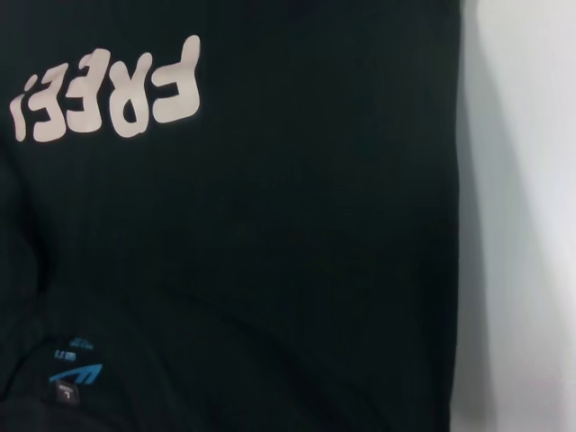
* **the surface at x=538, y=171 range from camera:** 22.1 cm
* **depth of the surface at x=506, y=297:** 22.7 cm
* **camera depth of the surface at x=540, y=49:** 22.1 cm
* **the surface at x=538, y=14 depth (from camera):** 22.2 cm
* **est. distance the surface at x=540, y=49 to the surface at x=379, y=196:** 8.7 cm
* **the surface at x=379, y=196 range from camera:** 24.1 cm
